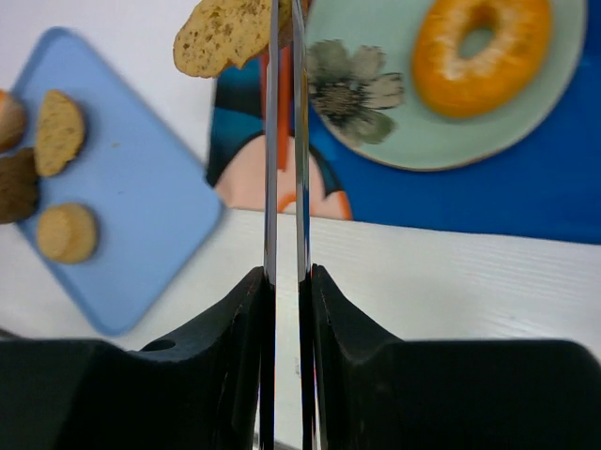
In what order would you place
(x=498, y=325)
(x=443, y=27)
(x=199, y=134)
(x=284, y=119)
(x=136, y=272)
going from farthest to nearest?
(x=136, y=272)
(x=199, y=134)
(x=284, y=119)
(x=498, y=325)
(x=443, y=27)

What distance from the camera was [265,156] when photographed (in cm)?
33.5

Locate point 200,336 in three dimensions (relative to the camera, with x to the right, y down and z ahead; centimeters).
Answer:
(-2.3, 2.4, 8.2)

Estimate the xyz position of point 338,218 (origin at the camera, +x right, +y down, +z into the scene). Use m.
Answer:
(0.031, -0.008, 0.322)

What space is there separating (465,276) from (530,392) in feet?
0.939

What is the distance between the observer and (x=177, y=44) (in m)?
0.239

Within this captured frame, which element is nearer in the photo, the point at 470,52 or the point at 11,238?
the point at 470,52

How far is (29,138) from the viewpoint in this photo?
431 millimetres

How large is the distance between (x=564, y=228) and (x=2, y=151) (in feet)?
1.895

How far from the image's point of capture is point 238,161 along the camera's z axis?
13.77 inches

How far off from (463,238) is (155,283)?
299mm

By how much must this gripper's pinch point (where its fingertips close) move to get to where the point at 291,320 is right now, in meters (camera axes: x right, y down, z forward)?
(-0.005, 0.066, 0.191)

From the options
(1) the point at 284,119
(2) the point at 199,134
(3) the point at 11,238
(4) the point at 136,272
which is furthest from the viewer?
(3) the point at 11,238

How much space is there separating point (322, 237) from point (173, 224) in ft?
0.514

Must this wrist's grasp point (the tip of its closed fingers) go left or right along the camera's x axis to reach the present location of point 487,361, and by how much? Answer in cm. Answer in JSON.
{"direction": "right", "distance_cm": 2.2}

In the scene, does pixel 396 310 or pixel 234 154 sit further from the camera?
pixel 234 154

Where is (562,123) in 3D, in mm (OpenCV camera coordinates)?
(189, -76, 267)

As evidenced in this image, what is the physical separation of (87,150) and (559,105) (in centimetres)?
44.8

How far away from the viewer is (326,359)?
8.2 centimetres

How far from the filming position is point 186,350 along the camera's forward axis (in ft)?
0.235

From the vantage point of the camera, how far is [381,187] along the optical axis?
309 mm

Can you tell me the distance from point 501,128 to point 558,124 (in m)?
0.042

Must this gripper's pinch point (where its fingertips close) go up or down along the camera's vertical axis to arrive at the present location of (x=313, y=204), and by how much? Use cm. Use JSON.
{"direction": "up", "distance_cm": 3.9}

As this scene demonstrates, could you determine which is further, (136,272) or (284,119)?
(136,272)

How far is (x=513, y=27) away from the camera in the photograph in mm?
237

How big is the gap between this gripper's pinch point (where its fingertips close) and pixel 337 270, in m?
0.182

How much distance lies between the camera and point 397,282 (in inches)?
12.23
